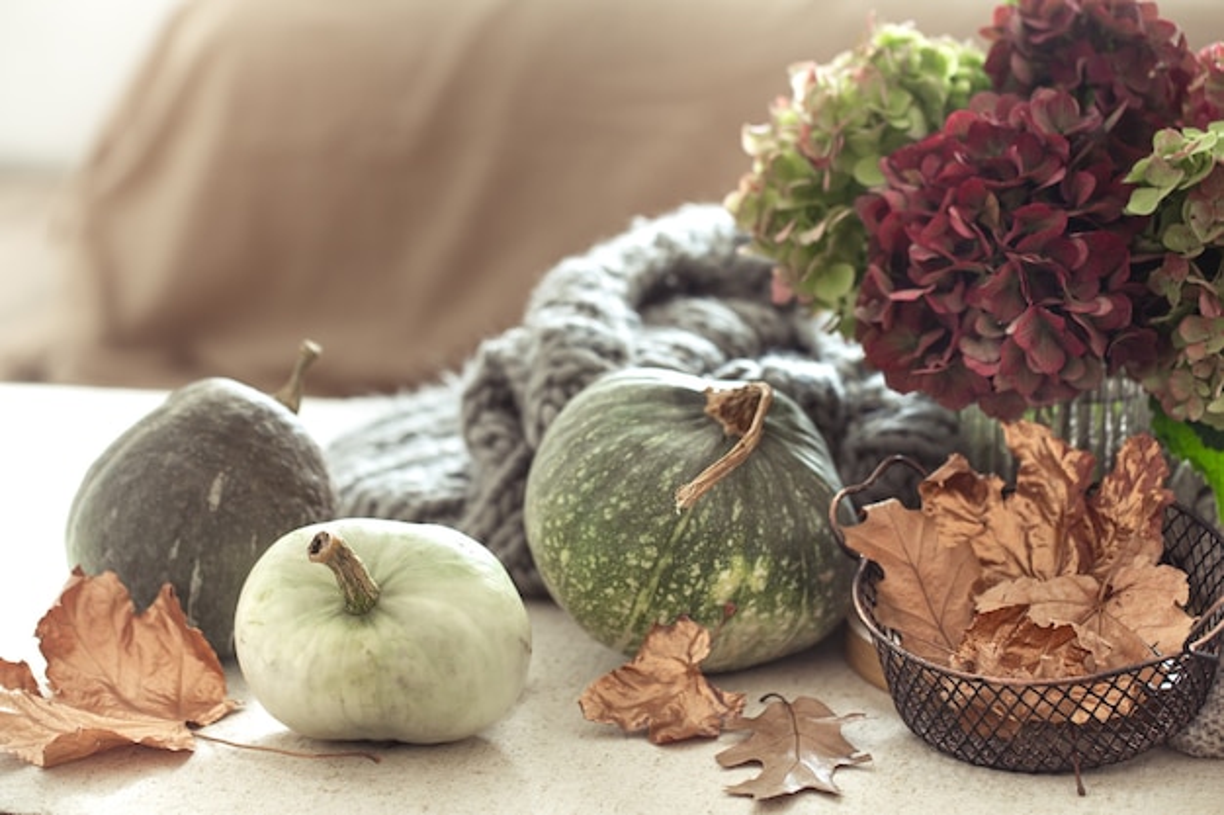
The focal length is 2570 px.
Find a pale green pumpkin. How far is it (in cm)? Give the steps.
Pixel: (384, 632)
Endpoints: (235, 620), (528, 647)
Apparent size = sqrt((528 - 235)^2 + (647 - 620)^2) = 294 px
True size: about 17.0 cm
Depth = focal length * true size / apparent size = 2570 * 17.0 / 294 = 148.6 cm
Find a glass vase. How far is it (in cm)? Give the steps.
Pixel: (1066, 423)
Endpoints: (961, 448), (1148, 409)
Apparent size = sqrt((1148 - 961)^2 + (448 - 409)^2) = 191 px
True size: about 12.4 cm
Depth = focal length * true size / apparent size = 2570 * 12.4 / 191 = 166.8 cm
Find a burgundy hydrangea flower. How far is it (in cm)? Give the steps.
Pixel: (1000, 257)
Endpoints: (964, 405), (1043, 88)
Apparent size = sqrt((1043 - 964)^2 + (405 - 88)^2) = 327 px
True size: about 19.5 cm
Depth = focal length * true size / apparent size = 2570 * 19.5 / 327 = 153.3 cm
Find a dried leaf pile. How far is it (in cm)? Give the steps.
Pixel: (1033, 563)
Endpoints: (849, 544), (1185, 575)
Apparent size = sqrt((1185 - 849)^2 + (575 - 544)^2) = 337 px
True size: about 20.2 cm
Depth = focal length * true size / apparent size = 2570 * 20.2 / 337 = 154.0 cm
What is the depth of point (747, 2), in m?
2.362
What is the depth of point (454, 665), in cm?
146.9
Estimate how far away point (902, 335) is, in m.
1.570
